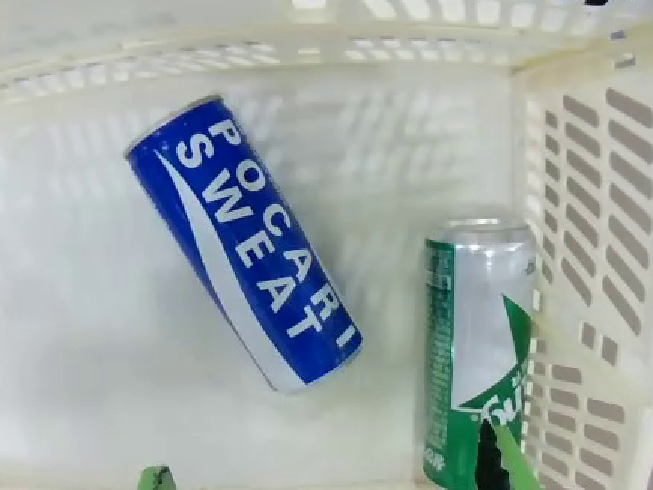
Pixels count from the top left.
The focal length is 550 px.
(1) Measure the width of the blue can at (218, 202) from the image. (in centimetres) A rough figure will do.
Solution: 5 cm
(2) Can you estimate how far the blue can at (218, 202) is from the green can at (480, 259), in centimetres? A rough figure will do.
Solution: 11 cm
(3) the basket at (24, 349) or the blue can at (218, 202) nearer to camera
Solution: the blue can
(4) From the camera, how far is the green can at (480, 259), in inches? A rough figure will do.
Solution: 9 in
